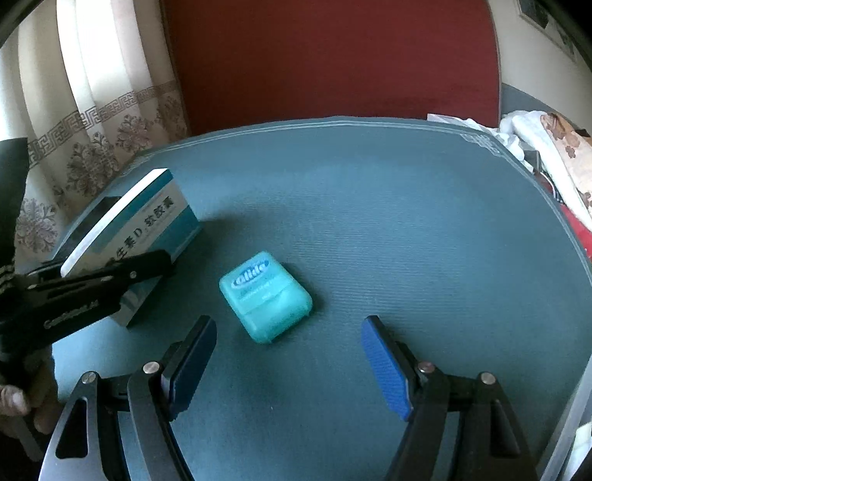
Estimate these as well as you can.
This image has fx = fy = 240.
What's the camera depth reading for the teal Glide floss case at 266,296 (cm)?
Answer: 11.9 cm
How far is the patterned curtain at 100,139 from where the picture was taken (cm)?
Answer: 38.1 cm
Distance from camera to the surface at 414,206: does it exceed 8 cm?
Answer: Yes
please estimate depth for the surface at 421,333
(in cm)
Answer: 10.7 cm
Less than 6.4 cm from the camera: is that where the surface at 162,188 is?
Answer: No
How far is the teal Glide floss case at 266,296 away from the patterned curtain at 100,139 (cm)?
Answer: 58.3 cm
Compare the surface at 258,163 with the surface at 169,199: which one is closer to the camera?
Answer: The surface at 169,199
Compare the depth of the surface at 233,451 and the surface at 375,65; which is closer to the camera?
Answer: The surface at 233,451
